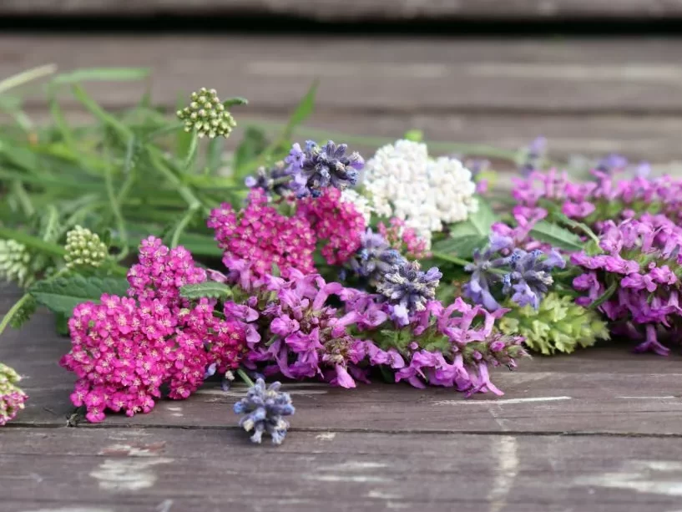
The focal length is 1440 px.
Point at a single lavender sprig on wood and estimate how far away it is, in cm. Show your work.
Position in the image: (265, 411)
Endpoints: (260, 378), (274, 443)
Size in the image = √((274 - 260)² + (443 - 378)²) = 66 px
True size ≈ 2.0 cm
Depth = focal length × true size / size in the image = 1440 × 2.0 / 66 = 43.6 cm
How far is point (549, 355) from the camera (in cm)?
49.3
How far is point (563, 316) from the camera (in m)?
0.476
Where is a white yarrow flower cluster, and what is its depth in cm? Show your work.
Position in the image: (419, 187)
Endpoints: (365, 167), (477, 209)
Size in the image = √((477 - 365)² + (209 - 167)²) = 120 px
True size ≈ 4.2 cm
Depth = focal length × true size / size in the image = 1440 × 4.2 / 120 = 50.4 cm
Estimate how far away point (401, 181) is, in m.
0.508
